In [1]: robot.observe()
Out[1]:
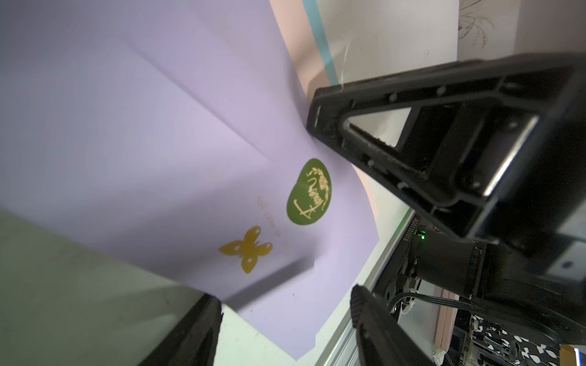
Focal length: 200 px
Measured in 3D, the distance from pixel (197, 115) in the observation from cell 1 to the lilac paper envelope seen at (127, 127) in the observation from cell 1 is 2 centimetres.
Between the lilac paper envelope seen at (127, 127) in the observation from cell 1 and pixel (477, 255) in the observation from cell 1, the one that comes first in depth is the lilac paper envelope seen at (127, 127) in the observation from cell 1.
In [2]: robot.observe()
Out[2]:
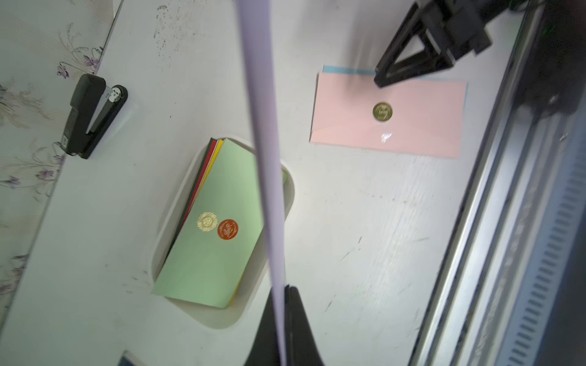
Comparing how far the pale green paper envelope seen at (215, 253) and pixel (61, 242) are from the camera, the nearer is the pale green paper envelope seen at (215, 253).
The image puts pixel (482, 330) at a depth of 29 centimetres.
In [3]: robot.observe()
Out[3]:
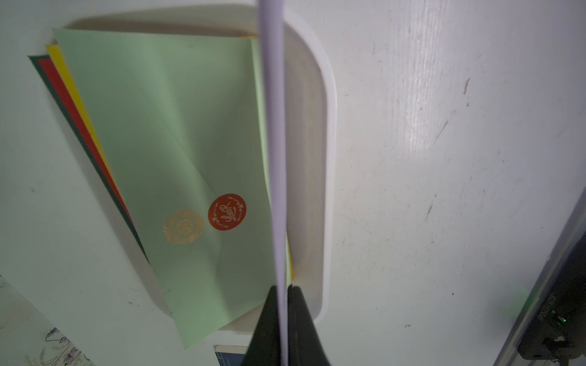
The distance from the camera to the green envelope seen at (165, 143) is 12 centimetres.
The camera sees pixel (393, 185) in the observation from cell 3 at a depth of 19 centimetres.
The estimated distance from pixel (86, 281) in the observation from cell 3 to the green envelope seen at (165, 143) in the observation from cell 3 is 32 centimetres.
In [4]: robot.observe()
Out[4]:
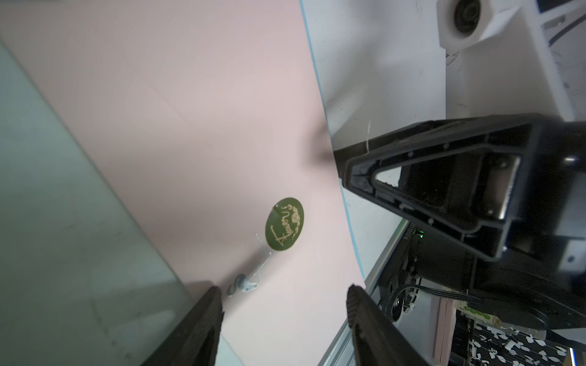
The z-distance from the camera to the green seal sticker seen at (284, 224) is 12 centimetres.
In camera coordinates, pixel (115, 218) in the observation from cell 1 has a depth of 7 centimetres.
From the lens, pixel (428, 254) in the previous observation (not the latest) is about 23 centimetres away.
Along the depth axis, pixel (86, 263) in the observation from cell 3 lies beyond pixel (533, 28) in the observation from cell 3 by 13 centimetres.
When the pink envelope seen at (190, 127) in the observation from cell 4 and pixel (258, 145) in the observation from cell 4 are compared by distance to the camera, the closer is the pink envelope seen at (190, 127) in the observation from cell 4.
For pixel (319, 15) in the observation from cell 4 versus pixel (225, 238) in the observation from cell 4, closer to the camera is pixel (225, 238) in the observation from cell 4.
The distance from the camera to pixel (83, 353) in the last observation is 7 centimetres.
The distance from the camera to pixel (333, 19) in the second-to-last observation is 14 centimetres.
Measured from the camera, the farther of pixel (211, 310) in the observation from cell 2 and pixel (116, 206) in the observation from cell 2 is pixel (116, 206) in the observation from cell 2.
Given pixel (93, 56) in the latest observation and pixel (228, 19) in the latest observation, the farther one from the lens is pixel (228, 19) in the latest observation.
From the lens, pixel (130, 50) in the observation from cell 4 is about 7 centimetres away.
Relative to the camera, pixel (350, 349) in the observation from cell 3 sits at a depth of 32 centimetres.
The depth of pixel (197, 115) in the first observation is 7 centimetres.
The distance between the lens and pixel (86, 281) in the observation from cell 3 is 29 centimetres.
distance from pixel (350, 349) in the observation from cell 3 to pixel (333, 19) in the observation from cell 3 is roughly 40 centimetres
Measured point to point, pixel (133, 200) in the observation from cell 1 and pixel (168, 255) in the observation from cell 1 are 2 centimetres apart.
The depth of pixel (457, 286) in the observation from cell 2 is 30 centimetres.
